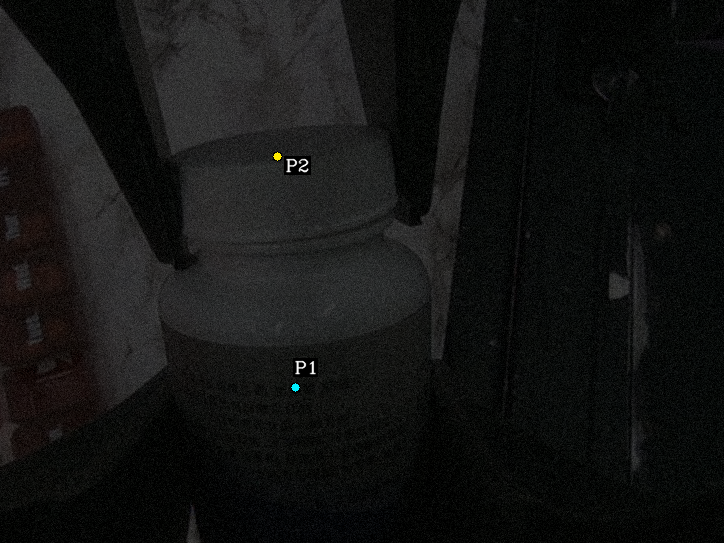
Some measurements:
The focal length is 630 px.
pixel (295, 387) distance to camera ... 10 centimetres.
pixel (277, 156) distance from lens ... 9 centimetres.
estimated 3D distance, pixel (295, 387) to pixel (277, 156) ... 4 centimetres.
